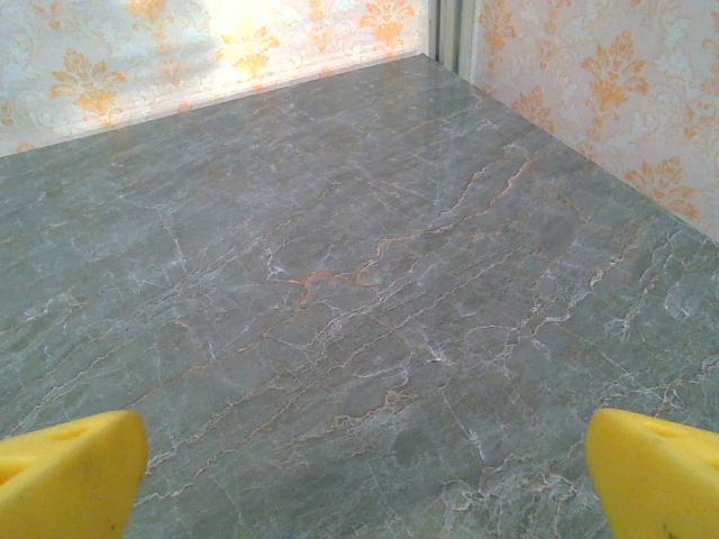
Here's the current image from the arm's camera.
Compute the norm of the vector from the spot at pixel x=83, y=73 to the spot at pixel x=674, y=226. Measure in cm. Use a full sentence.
The spot at pixel x=83, y=73 and the spot at pixel x=674, y=226 sit about 45.5 cm from each other.
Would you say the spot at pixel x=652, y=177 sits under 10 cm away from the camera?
No.
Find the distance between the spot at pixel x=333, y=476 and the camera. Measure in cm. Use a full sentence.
The image puts the spot at pixel x=333, y=476 at a depth of 16.3 cm.
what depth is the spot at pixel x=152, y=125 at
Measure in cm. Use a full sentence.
The spot at pixel x=152, y=125 is at a depth of 39.2 cm.
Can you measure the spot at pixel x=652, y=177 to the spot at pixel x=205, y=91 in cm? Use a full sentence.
From the spot at pixel x=652, y=177 to the spot at pixel x=205, y=91 it is 38.7 cm.
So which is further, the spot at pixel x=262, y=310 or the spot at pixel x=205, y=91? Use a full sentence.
Between the spot at pixel x=262, y=310 and the spot at pixel x=205, y=91, the one lying at greater depth is the spot at pixel x=205, y=91.
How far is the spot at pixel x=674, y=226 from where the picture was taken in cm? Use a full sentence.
Relative to the camera, the spot at pixel x=674, y=226 sits at a depth of 24.3 cm.
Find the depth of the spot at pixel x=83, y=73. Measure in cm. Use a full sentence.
The spot at pixel x=83, y=73 is at a depth of 37.1 cm.
